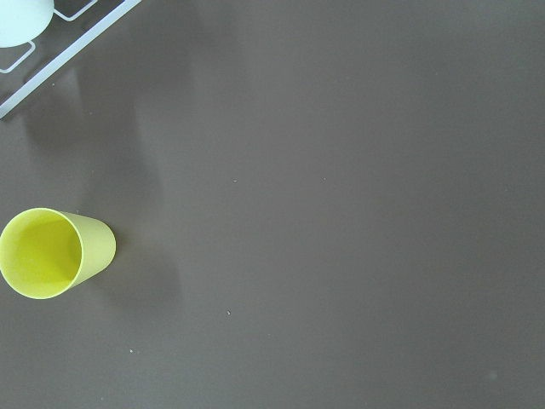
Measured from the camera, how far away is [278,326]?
0.397 meters

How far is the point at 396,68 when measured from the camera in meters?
0.395

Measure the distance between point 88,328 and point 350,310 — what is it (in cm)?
27.0

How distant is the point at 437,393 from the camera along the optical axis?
0.386 meters

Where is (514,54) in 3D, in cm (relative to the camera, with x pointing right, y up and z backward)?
(23.8, 14.9, -38.8)

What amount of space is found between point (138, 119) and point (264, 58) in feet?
0.474

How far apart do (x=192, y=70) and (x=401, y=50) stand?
0.212 m

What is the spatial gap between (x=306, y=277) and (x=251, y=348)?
0.091 meters

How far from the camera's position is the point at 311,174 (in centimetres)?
39.8

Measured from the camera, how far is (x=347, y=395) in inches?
15.41

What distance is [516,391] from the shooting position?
0.381 meters

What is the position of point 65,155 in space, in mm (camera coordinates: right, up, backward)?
(-218, 54, -415)

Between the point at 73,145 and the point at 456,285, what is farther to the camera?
the point at 73,145

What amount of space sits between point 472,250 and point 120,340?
365 millimetres

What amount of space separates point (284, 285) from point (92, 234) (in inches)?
7.42

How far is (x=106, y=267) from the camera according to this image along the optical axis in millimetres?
407

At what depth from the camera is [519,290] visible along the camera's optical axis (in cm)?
38.3

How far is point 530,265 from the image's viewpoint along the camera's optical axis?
1.257ft

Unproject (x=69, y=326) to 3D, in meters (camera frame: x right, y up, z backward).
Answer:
(-0.212, -0.125, -0.412)
